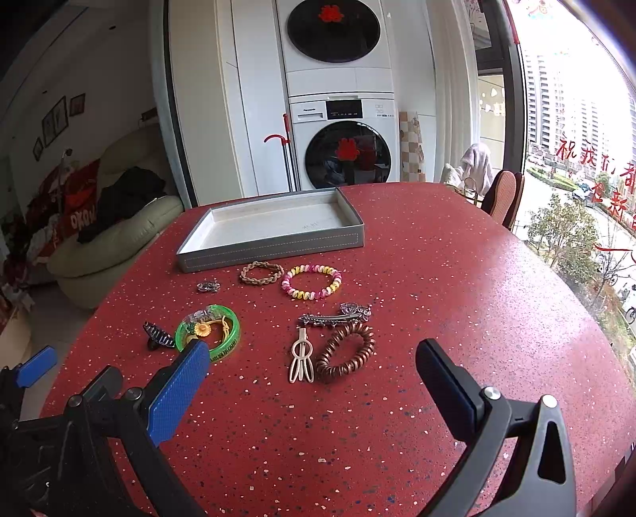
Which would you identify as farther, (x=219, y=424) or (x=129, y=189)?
(x=129, y=189)

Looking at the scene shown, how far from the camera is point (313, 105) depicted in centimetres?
110.2

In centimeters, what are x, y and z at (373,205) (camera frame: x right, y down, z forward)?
(13.3, -14.2, 50.0)

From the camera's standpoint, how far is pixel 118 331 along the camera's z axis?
26.1cm

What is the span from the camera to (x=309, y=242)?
349mm

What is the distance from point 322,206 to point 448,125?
1.041 m

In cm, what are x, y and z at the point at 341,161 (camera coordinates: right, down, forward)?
(17.1, -62.9, 128.9)

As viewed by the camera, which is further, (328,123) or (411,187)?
(328,123)

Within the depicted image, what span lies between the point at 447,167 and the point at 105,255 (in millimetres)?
1626

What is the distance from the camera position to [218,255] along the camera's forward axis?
0.346m

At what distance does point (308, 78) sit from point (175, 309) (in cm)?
131.3

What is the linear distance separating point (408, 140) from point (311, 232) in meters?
1.304

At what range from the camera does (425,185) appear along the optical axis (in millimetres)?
599

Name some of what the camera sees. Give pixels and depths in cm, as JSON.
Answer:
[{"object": "red table", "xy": [458, 278], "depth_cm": 27.7}]

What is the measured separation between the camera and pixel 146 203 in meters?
1.082

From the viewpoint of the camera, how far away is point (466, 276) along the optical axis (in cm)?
27.7

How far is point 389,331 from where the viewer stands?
0.748 feet

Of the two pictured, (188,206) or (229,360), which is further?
(188,206)
